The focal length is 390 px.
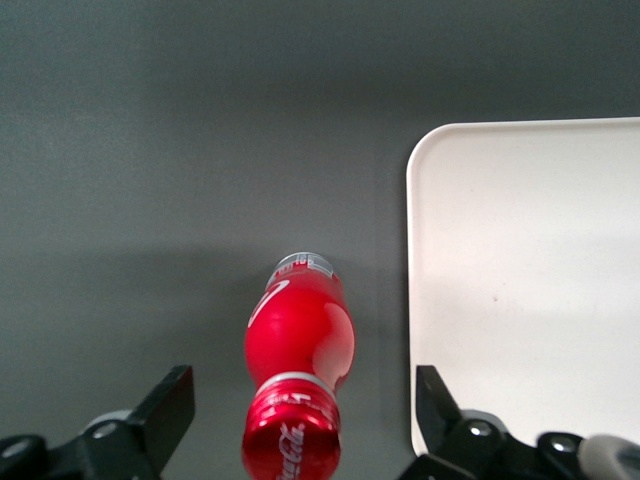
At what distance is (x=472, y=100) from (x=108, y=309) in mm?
303

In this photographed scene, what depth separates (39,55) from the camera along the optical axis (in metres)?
0.257

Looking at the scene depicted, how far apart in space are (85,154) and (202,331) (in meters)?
0.149

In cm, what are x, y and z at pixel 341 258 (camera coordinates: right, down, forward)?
(1.2, 1.3, 28.2)

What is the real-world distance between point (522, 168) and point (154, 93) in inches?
10.50

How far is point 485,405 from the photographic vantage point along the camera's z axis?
11.79 inches

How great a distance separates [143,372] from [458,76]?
31.4cm

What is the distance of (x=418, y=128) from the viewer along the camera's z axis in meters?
0.274

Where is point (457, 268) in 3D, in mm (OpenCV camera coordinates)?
(99, 21, 287)

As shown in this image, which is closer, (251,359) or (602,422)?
(251,359)

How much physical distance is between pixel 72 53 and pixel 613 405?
47.9 cm

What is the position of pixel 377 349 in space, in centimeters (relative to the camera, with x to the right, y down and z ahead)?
(4.0, 8.2, 29.1)

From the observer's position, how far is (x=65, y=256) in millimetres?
272

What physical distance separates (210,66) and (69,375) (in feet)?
0.807

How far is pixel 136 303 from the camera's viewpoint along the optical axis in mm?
278

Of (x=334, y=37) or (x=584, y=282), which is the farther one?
(x=584, y=282)

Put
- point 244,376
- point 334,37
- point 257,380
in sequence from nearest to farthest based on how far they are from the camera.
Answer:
point 257,380
point 334,37
point 244,376

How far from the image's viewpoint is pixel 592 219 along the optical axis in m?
0.287

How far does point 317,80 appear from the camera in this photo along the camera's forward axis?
26.7 centimetres

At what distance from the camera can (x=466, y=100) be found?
0.274 metres

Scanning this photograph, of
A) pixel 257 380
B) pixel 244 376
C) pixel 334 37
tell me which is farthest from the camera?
pixel 244 376

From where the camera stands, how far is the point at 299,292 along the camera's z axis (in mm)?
173

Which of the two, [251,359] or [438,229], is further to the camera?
[438,229]
